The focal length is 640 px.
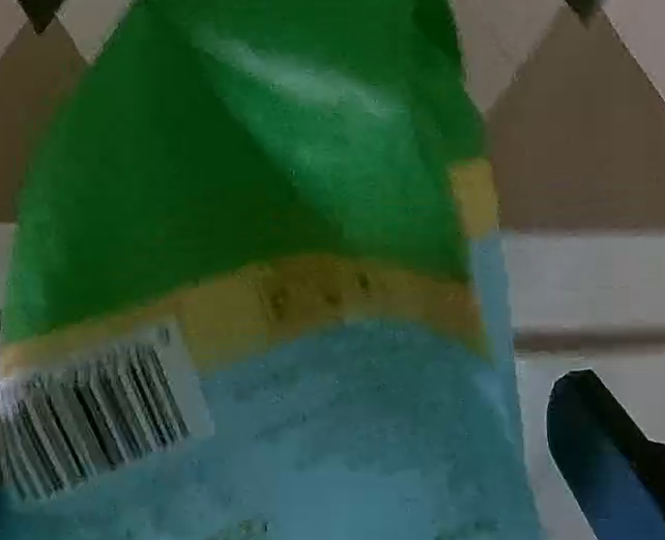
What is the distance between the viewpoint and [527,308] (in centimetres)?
12.8

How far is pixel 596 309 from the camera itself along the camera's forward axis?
0.127 metres

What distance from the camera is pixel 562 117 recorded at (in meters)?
0.125

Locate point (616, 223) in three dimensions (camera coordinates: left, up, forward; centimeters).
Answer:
(-6.0, 0.9, 12.6)

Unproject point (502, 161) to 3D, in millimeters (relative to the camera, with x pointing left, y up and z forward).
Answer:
(-35, 22, 126)

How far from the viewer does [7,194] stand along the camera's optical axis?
13.7 cm

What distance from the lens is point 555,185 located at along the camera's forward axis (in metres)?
0.126

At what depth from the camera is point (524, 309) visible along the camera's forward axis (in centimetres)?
12.8

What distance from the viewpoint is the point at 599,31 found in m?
0.122

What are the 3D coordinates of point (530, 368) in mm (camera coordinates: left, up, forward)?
(-42, -21, 130)

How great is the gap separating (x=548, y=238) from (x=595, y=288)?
0.049ft

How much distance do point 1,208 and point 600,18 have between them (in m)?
0.144

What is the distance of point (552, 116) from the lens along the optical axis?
12.5 cm

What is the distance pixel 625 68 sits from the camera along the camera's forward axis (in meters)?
0.122
